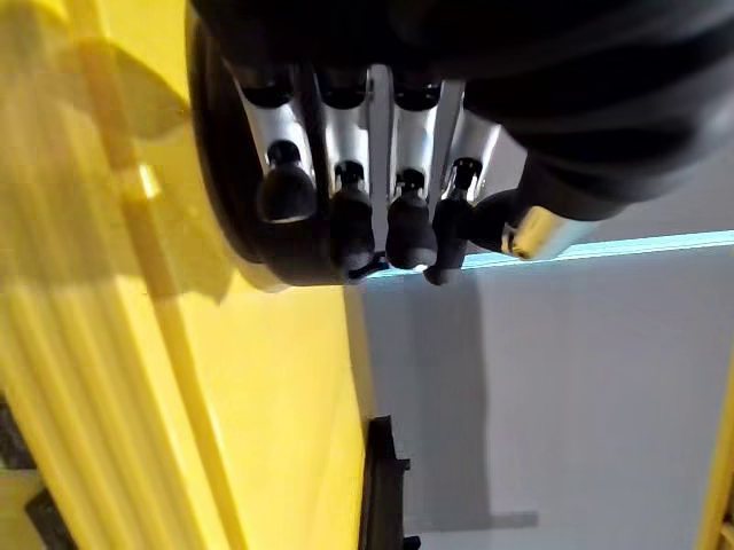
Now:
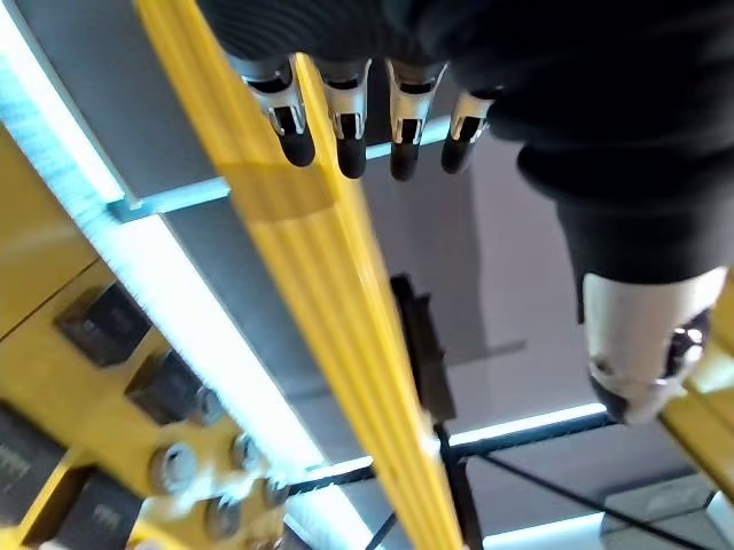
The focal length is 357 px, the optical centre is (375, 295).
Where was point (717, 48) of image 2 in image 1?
on the gripper
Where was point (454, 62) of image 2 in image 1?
on the gripper
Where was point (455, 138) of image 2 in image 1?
moved
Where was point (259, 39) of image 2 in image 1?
on the gripper
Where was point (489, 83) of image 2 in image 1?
on the gripper
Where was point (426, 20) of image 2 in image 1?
on the gripper
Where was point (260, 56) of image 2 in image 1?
on the gripper
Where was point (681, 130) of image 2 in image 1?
on the gripper
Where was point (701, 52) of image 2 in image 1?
on the gripper
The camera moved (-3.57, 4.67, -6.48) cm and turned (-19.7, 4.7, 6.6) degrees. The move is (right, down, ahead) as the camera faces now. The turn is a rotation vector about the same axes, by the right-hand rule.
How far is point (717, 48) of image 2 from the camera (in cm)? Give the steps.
Same point in image 1: it moves with the camera, so can't triangulate
Depth ~ 4.1 cm
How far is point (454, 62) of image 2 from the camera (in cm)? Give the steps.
Same point in image 1: it moves with the camera, so can't triangulate
Depth ~ 5.0 cm
